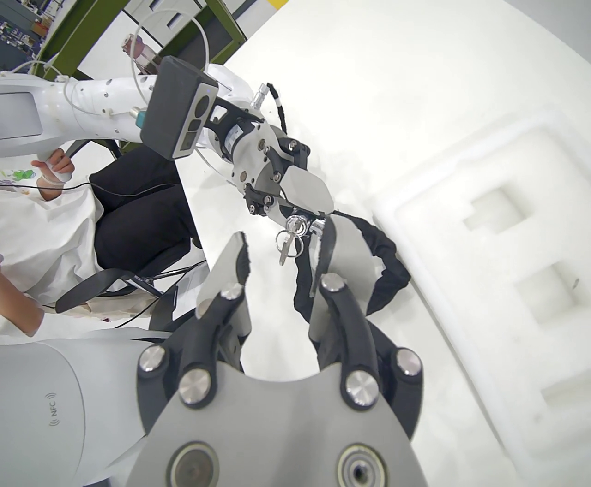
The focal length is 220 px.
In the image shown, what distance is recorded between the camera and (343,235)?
0.338ft

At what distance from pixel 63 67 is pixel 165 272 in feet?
2.320

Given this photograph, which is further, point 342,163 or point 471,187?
point 342,163

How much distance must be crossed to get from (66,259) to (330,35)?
0.840 meters

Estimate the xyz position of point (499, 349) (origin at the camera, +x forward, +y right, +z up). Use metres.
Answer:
(0.189, 0.203, -0.106)

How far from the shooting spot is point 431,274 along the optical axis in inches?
8.80

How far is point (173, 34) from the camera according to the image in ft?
4.574

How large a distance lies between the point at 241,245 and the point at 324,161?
263 mm

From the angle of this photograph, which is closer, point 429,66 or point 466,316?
point 466,316

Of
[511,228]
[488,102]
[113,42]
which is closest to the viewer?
[511,228]

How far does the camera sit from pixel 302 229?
0.582 feet

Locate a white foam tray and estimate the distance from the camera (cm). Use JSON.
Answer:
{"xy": [507, 230], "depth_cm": 20.0}

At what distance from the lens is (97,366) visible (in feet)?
1.048

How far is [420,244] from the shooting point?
23.2 cm

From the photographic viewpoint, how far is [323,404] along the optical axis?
0.056 meters

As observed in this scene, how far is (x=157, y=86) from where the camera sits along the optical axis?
0.495 ft

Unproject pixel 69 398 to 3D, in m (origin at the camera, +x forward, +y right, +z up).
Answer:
(0.260, -0.276, -0.208)

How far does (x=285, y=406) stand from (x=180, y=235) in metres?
0.646
